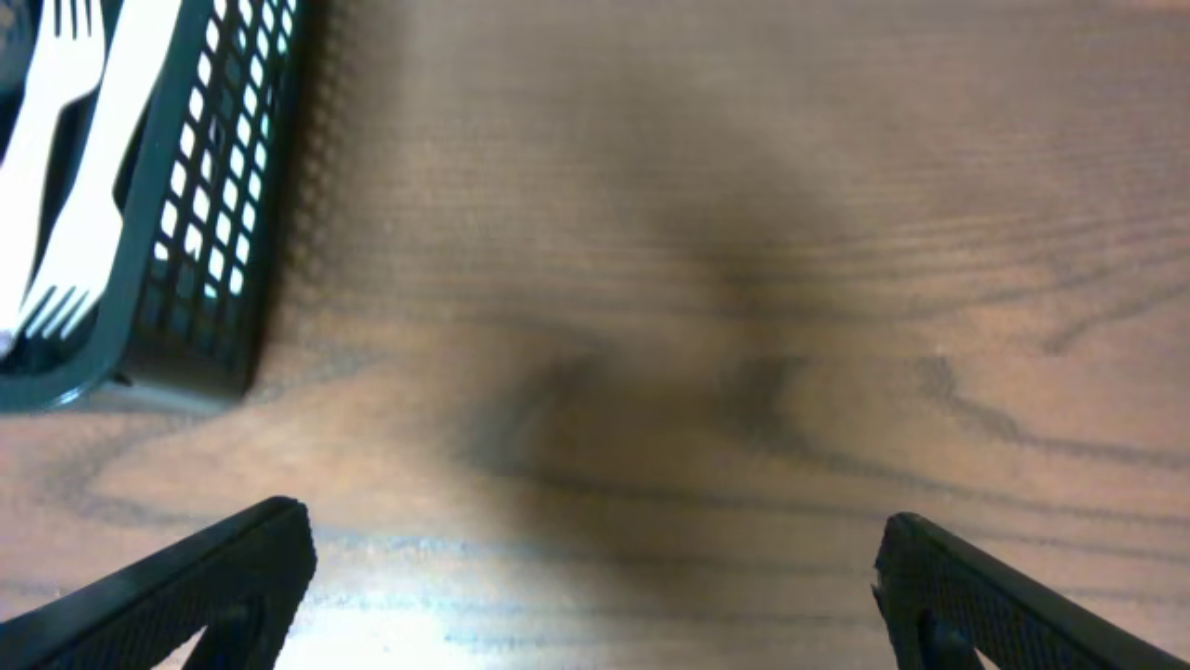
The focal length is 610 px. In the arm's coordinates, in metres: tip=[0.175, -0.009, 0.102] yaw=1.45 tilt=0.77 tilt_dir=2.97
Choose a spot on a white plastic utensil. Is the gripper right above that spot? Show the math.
White plastic utensil: at (67, 289)
Going straight down, the gripper lands at: (573, 551)
Gap right in the image ≈ -0.179 m
Gap up in the image ≈ 0.084 m
Image right, in the arm's axes = (cos(yaw), sin(yaw)) = (cos(1.45), sin(1.45)) = (0.121, 0.993)
Image up, in the arm's axes = (-sin(yaw), cos(yaw)) = (-0.993, 0.121)
Move = gap right · image right + gap up · image up = -0.179 · (0.121, 0.993) + 0.084 · (-0.993, 0.121) = (-0.105, -0.168) m
New position = tip + move = (0.175, -0.009) + (-0.105, -0.168) = (0.070, -0.177) m
Length of the move = √((-0.105)² + (-0.168)²) = 0.198 m
Lined up (within 0.02 m)? 0.198 ≥ 0.02, so no
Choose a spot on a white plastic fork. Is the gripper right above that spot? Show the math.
White plastic fork: at (67, 53)
Going straight down, the gripper lands at: (573, 551)
Gap right in the image ≈ -0.205 m
Gap up in the image ≈ 0.183 m
Image right, in the arm's axes = (cos(yaw), sin(yaw)) = (cos(1.45), sin(1.45)) = (0.121, 0.993)
Image up, in the arm's axes = (-sin(yaw), cos(yaw)) = (-0.993, 0.121)
Move = gap right · image right + gap up · image up = -0.205 · (0.121, 0.993) + 0.183 · (-0.993, 0.121) = (-0.207, -0.181) m
New position = tip + move = (0.175, -0.009) + (-0.207, -0.181) = (-0.032, -0.190) m
Length of the move = √((-0.207)² + (-0.181)²) = 0.275 m
Lined up (within 0.02 m)? 0.275 ≥ 0.02, so no
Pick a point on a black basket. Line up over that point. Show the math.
Black basket: at (162, 347)
Going straight down, the gripper lands at: (573, 551)
Gap right in the image ≈ -0.110 m
Gap up in the image ≈ 0.049 m
Image right, in the arm's axes = (cos(yaw), sin(yaw)) = (cos(1.45), sin(1.45)) = (0.121, 0.993)
Image up, in the arm's axes = (-sin(yaw), cos(yaw)) = (-0.993, 0.121)
Move = gap right · image right + gap up · image up = -0.110 · (0.121, 0.993) + 0.049 · (-0.993, 0.121) = (-0.062, -0.103) m
New position = tip + move = (0.175, -0.009) + (-0.062, -0.103) = (0.113, -0.112) m
Length of the move = √((-0.062)² + (-0.103)²) = 0.120 m
Lined up before the move (within 0.02 m)? 0.120 ≥ 0.02, so no
